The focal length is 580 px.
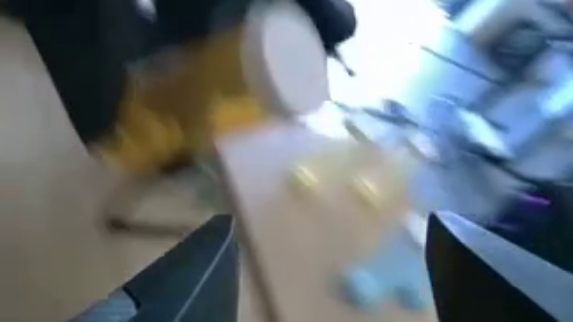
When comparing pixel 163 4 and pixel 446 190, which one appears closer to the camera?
pixel 163 4

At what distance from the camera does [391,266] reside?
387 mm

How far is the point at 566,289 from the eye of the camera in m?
0.074

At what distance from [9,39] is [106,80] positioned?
0.397m

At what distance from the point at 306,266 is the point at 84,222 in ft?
0.643

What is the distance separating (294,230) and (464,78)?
373.1 cm

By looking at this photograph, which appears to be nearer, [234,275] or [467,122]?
[234,275]

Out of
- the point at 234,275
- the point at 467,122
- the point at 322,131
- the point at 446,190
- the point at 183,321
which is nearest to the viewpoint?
the point at 183,321

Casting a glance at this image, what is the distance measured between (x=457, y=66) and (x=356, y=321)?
148.84 inches

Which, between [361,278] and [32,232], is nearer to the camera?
[361,278]

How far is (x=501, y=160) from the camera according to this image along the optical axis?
360.1cm

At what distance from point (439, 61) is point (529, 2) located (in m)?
0.683

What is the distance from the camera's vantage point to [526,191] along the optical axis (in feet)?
9.016

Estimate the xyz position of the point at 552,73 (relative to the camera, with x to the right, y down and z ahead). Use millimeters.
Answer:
(1645, -542, 3503)

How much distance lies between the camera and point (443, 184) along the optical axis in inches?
120.54

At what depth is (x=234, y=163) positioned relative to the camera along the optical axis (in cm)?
35.0

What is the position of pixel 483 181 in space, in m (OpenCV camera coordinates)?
(1.188, 0.120, 3.452)

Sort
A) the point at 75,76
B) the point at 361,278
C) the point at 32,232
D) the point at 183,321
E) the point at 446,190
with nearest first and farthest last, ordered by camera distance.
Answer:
the point at 183,321, the point at 75,76, the point at 361,278, the point at 32,232, the point at 446,190

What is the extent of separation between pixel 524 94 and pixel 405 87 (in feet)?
2.450

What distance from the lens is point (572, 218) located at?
2.523 m

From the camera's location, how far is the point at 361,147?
0.451m

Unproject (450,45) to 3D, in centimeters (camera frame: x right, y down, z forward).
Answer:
(112.7, -79.8, 390.9)

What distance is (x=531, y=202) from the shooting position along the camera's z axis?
268.7 cm
